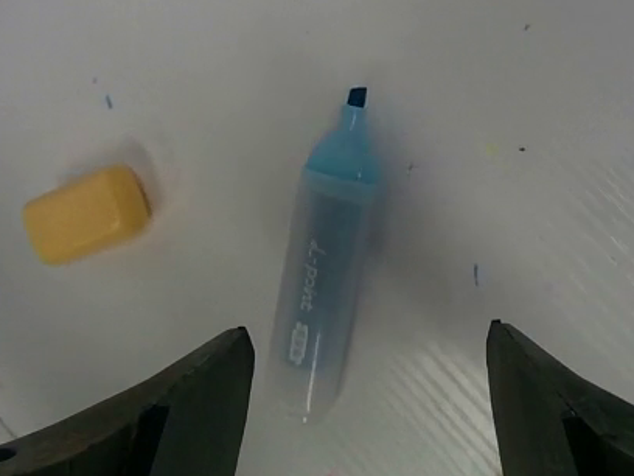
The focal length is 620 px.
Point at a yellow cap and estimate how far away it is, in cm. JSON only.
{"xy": [86, 212], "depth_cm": 19.5}
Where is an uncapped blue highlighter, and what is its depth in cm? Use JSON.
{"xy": [328, 271], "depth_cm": 18.2}
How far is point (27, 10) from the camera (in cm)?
20.5
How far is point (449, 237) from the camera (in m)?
0.18
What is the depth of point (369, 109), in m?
0.18
